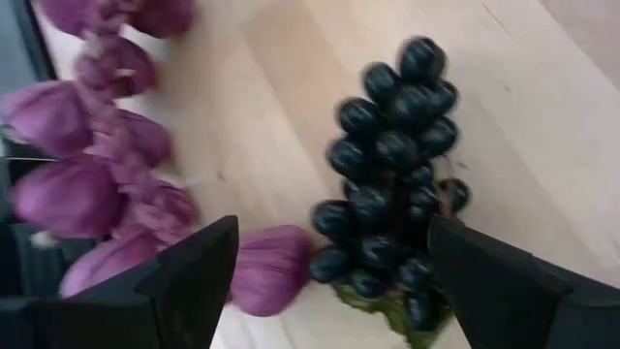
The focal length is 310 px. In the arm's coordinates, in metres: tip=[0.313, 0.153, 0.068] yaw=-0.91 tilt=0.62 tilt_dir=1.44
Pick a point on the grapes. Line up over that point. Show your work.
Grapes: pixel (392, 160)
Spot straight below the gripper: (358, 223)
Offset right in the picture ≈ 0.015 m
Offset up in the picture ≈ 0.025 m
Picture right, in the arm's axes = (cos(yaw), sin(yaw)) = (cos(-0.91), sin(-0.91)) = (0.614, -0.790)
Picture up, in the arm's axes = (-sin(yaw), cos(yaw)) = (0.790, 0.614)
Move = offset right × picture right + offset up × picture up = 0.015 × (0.614, -0.790) + 0.025 × (0.790, 0.614) = (0.029, 0.004) m
Goal = tip + move = (0.313, 0.153) + (0.029, 0.004) = (0.342, 0.157) m
Distance to move = √(0.029² + 0.004²) = 0.029 m
Already lined up (within 0.02 m)? 0.029 ≥ 0.02, so no
